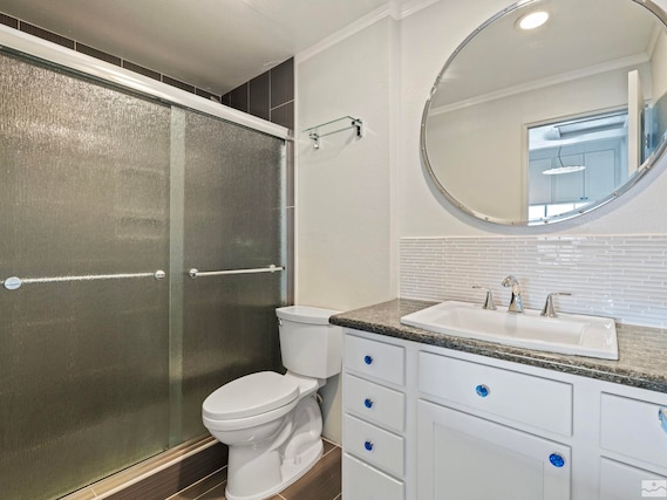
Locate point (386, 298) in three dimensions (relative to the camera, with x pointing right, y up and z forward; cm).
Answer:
(26, -23, 158)

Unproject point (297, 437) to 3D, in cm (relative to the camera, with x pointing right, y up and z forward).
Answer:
(-19, -96, 168)

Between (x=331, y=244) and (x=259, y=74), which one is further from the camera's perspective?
(x=259, y=74)

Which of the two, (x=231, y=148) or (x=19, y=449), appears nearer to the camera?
(x=19, y=449)

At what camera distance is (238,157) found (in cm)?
184

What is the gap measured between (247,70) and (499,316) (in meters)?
2.09

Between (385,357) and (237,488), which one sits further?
(237,488)

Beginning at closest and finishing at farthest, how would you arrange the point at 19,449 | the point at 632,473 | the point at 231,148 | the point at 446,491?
the point at 632,473 < the point at 446,491 < the point at 19,449 < the point at 231,148

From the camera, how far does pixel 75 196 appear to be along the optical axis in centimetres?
131

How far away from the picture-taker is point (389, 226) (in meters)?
1.58

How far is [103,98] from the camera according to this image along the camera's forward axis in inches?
54.4

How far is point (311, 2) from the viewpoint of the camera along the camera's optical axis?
5.11 feet

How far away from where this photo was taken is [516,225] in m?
1.27

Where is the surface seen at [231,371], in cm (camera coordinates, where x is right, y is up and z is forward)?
(-56, -67, 181)

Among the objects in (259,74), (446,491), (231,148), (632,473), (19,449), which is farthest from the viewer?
(259,74)

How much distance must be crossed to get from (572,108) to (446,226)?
62 cm

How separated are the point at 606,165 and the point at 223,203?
5.47 feet

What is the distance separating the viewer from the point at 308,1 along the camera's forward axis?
1548 millimetres

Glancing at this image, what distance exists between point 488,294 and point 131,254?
153 cm

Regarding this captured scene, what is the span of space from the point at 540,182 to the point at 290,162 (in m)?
1.37

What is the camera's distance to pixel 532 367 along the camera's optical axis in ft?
2.62

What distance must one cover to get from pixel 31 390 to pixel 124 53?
6.01 ft

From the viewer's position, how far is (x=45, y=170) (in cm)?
124
